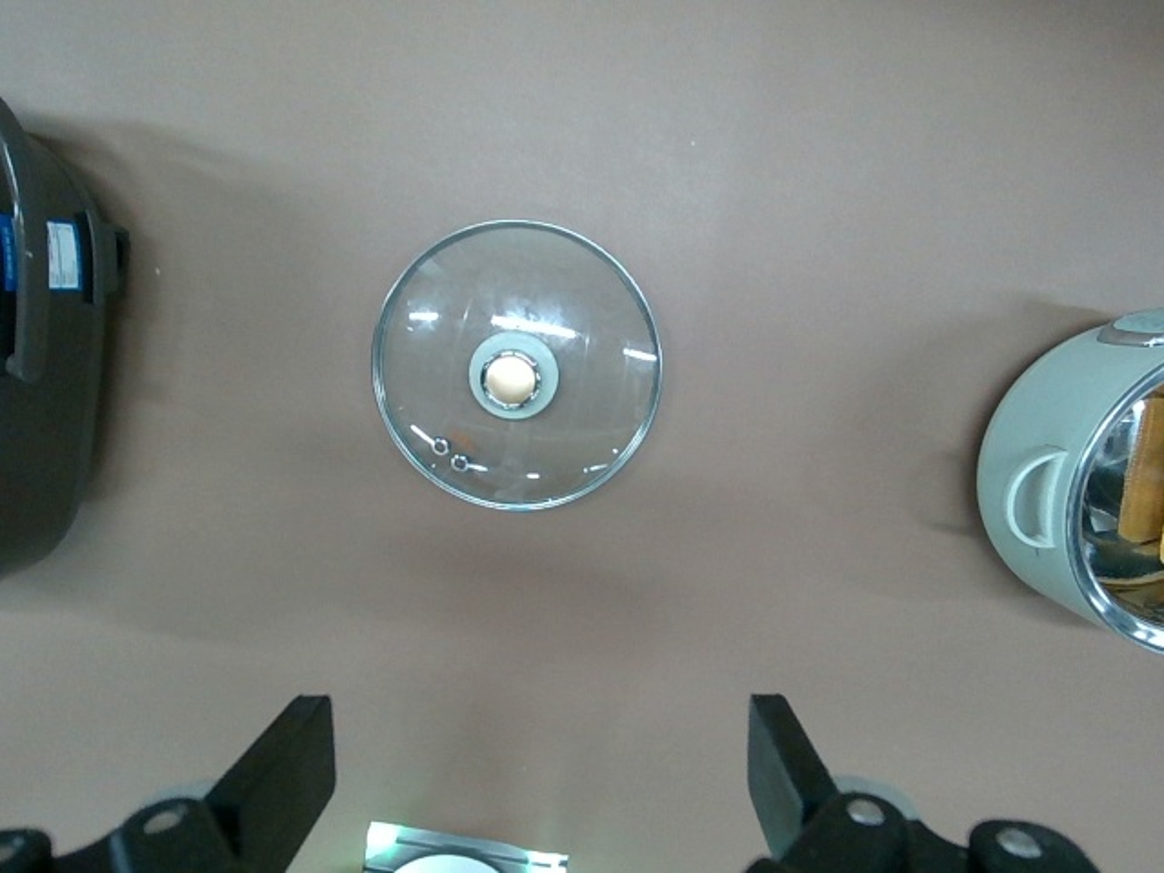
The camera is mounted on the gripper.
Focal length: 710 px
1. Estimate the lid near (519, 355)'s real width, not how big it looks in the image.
I'd put it at 23.9 centimetres.
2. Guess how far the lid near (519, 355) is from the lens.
That's 54.0 centimetres.
